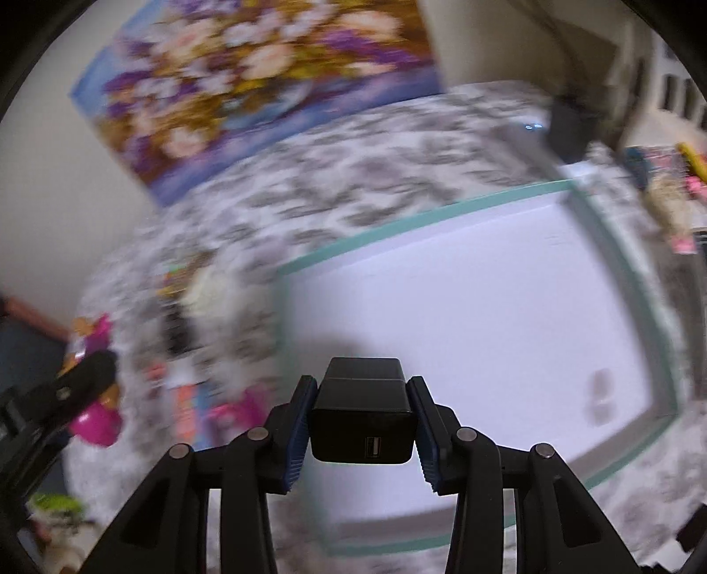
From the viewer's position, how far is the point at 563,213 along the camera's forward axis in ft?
0.62

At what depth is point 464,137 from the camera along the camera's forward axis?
0.852 ft

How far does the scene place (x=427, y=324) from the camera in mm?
194

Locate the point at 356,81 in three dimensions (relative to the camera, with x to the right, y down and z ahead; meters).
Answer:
(-0.003, -0.343, 0.299)

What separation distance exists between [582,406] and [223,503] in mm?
212

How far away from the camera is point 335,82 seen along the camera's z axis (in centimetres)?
29.7

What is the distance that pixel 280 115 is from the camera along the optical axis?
334mm

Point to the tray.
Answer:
(619, 283)

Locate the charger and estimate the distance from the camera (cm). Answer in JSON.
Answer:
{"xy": [363, 415], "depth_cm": 9.0}

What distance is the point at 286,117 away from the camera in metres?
0.34

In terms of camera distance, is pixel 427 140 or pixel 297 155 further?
pixel 297 155

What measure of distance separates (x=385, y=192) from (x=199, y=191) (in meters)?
0.36

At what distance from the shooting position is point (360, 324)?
210mm

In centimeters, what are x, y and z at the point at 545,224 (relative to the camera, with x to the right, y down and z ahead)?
(16.8, -7.8, 19.2)

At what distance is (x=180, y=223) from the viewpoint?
37.6 centimetres

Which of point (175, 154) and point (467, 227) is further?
point (175, 154)

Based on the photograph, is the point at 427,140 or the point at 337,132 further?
the point at 337,132

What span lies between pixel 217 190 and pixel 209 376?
30.8cm

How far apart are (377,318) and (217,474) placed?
163 millimetres
